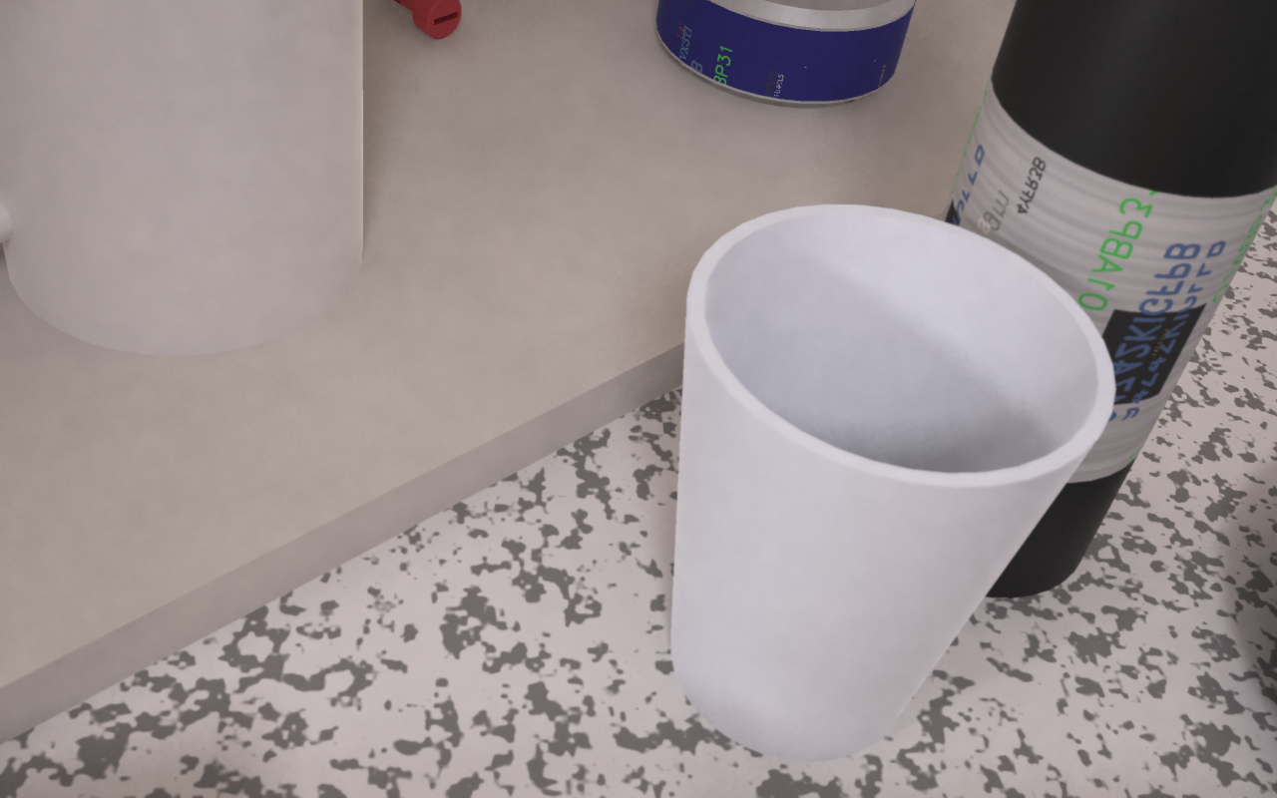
the point at column 8, row 728 further from lens than the cup located at column 830, row 533
Write 1 for yes and 0 for no.
=> 1
Give me the range from the camera to the point at column 607, row 416. In centimeters, please. No need to be exact. Leave out the unit.
=> 35
Okay, the point at column 342, row 112 versus the point at column 782, row 434: which one's closer to the camera?
=> point at column 782, row 434
Estimate the distance between the camera and the point at column 623, row 777. In centimeters, please. No need to be exact. Leave out the unit.
=> 28
Depth check: which is nearer the camera, the point at column 669, row 374 or the point at column 165, row 186?
=> point at column 165, row 186
Taking depth into account, what's the distance between the cup located at column 830, row 533 and the point at column 782, row 434, in centimeters? No need to be exact. Leave out the unit.
=> 2
Can you estimate how far the point at column 165, row 186 is from the point at column 623, row 777, in centimeters? No need to be exact. Leave out the unit.
=> 16
